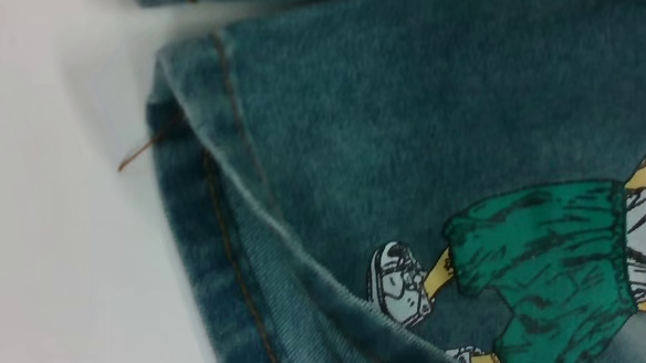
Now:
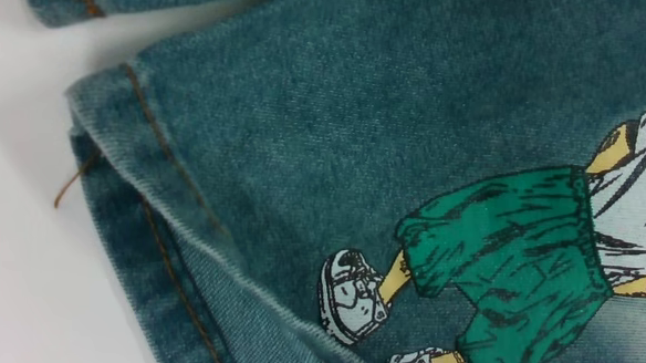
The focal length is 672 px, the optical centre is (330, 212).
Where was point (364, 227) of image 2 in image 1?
[415, 222]
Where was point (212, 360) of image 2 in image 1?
[262, 341]
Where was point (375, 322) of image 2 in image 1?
[420, 315]
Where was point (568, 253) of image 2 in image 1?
[600, 267]
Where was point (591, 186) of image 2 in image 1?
[628, 201]
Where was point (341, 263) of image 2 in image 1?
[390, 254]
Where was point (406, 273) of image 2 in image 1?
[449, 271]
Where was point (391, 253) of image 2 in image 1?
[436, 250]
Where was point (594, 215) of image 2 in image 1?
[628, 230]
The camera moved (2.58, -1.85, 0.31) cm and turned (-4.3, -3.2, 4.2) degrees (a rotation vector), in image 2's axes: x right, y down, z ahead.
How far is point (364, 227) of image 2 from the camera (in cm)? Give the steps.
In image 1: (415, 222)
Lens distortion: small
Without the rotation = (415, 222) rotated by (4.3, 3.2, -4.2) degrees = (452, 164)
Shift in x = 452 - 364 = 88 px
Pixels from centre = 452 - 330 = 122 px
Depth = (focal length * move right - pixels from centre * move ahead) / shift = (672 * 2.58 - 122 * 0.31) / 88 = (1733.76 - 37.82) / 88 = 1695.94 / 88 = 19.3 cm
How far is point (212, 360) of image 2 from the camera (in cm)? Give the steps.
In image 1: (262, 341)
Lens distortion: small
Without the rotation = (262, 341) rotated by (4.3, 3.2, -4.2) degrees = (308, 292)
Shift in x = 308 - 212 = 96 px
Pixels from centre = 308 - 330 = -22 px
Depth = (focal length * move right - pixels from centre * move ahead) / shift = (672 * 2.58 - (-22) * 0.31) / 96 = (1733.76 - (-6.82)) / 96 = 1740.58 / 96 = 18.1 cm
